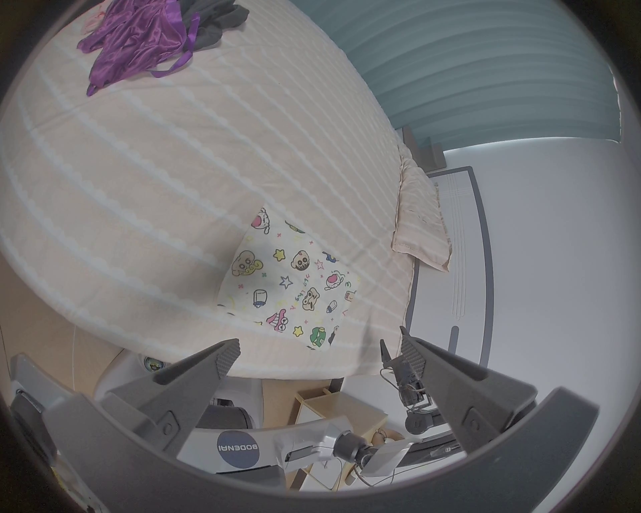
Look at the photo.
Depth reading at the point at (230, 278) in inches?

Around 9.7 in.

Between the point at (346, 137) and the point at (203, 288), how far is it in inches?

Around 24.1 in.

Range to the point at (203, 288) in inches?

Around 9.2 in.

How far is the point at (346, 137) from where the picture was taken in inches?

Around 20.8 in.

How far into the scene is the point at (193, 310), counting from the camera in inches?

Around 8.7 in.

